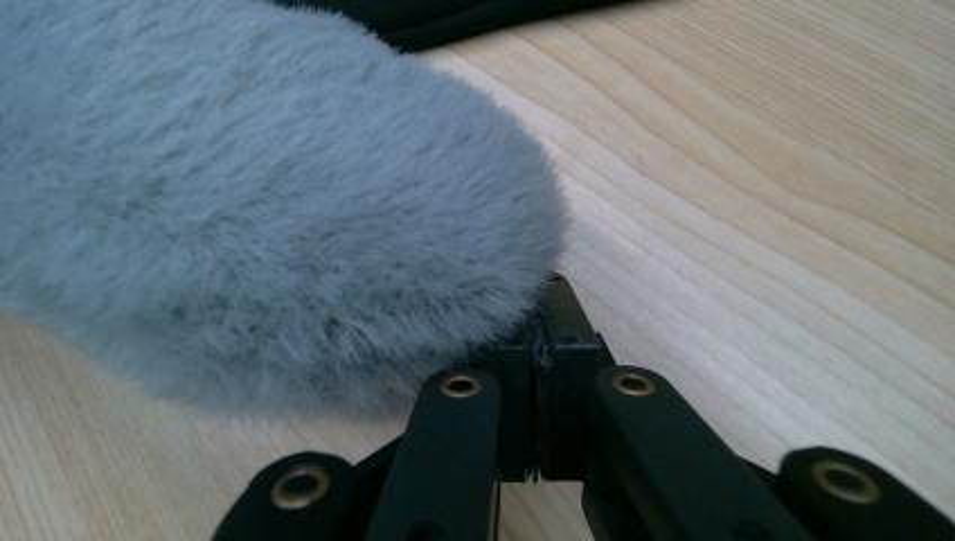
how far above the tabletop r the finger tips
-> 1.5 cm
